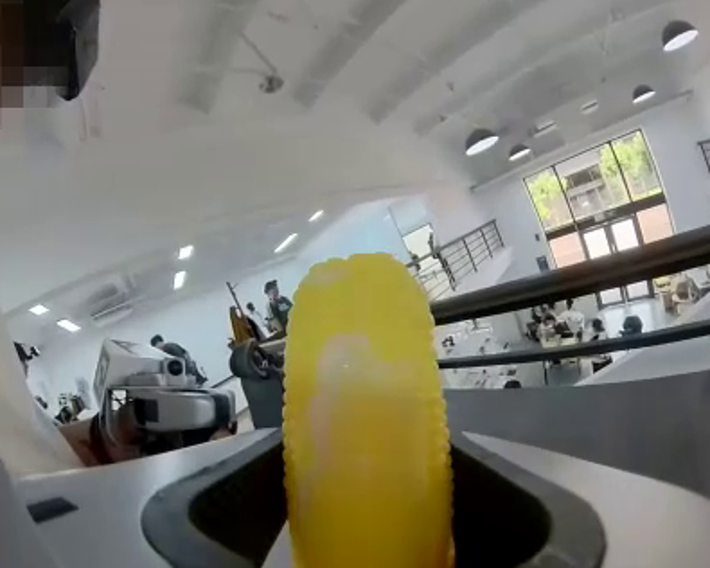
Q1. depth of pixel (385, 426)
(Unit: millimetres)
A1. ~68 millimetres

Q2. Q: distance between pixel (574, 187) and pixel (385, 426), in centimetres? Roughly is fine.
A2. ~771 centimetres

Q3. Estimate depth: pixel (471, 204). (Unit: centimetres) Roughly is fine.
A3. ~620 centimetres

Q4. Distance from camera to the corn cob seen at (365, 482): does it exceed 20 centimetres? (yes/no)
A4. No

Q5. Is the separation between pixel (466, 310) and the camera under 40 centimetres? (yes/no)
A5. No

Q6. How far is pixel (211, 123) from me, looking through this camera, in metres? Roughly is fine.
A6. ~2.84 metres

